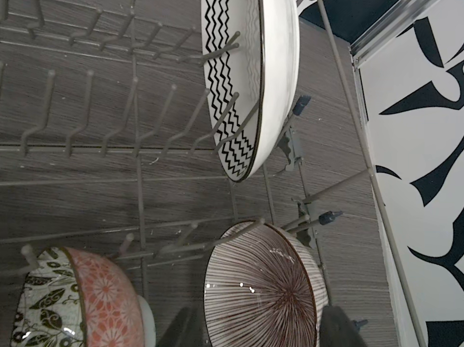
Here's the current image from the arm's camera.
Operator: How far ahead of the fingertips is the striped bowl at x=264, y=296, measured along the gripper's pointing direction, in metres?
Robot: 0.118 m
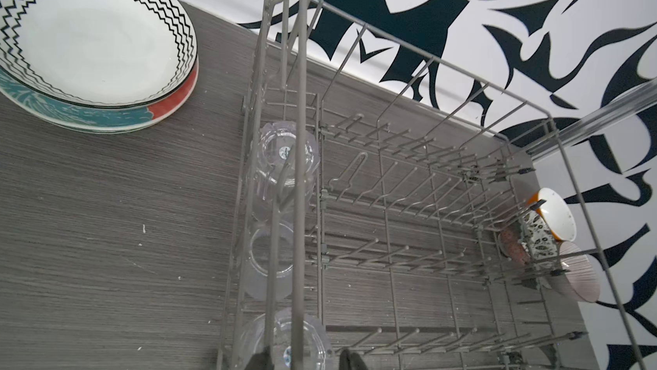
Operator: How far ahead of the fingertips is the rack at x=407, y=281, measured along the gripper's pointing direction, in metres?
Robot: 0.269 m
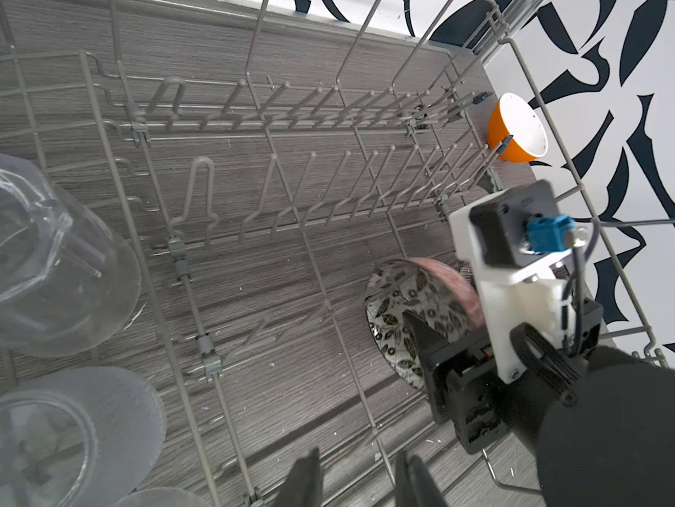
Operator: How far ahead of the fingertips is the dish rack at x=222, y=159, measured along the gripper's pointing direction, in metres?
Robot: 0.296 m
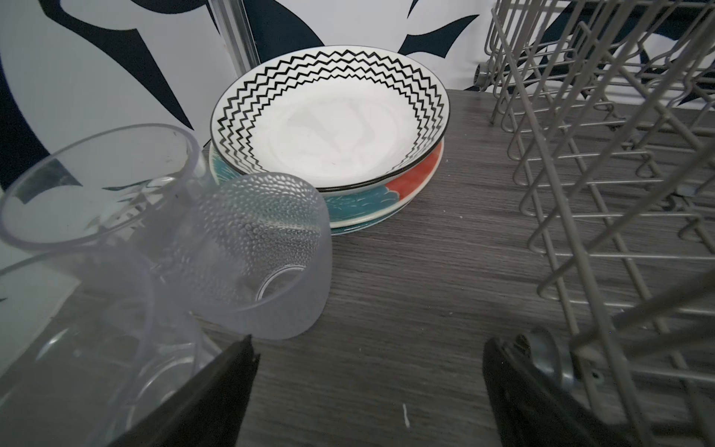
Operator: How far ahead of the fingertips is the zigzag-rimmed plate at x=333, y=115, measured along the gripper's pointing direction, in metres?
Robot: 0.222 m
